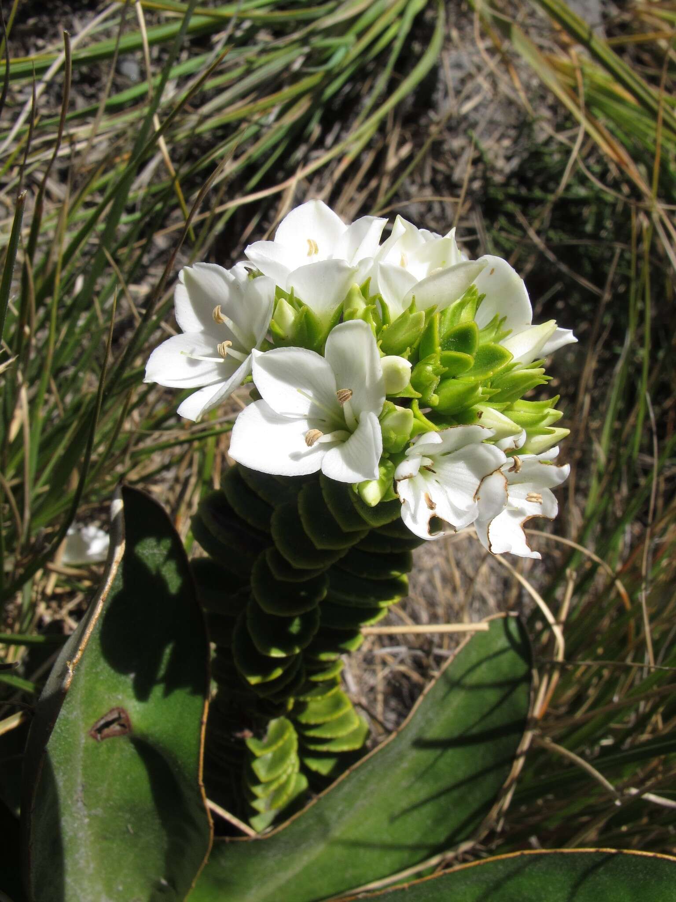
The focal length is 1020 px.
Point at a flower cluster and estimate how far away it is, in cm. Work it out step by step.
Pixel: (377, 370)
Edges: (182, 279), (568, 467)
Apparent span = sqrt((568 - 182)^2 + (467 - 279)^2) = 429 px
Actual span: about 2.8 cm
Distance from the camera = focal length * actual span / apparent span = 1020 * 2.8 / 429 = 6.7 cm
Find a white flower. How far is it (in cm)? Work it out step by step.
Pixel: (316, 409)
Edges: (253, 469), (376, 350)
Apparent span = sqrt((376 - 253)^2 + (469 - 350)^2) = 171 px
Actual span: about 1.1 cm
Distance from the camera = focal length * actual span / apparent span = 1020 * 1.1 / 171 = 6.6 cm
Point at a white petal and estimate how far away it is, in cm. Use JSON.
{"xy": [274, 443], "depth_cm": 6.4}
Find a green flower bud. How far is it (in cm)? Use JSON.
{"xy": [489, 420], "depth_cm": 6.6}
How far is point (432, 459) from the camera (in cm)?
6.6
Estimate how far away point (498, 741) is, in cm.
8.4
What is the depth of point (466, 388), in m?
0.07
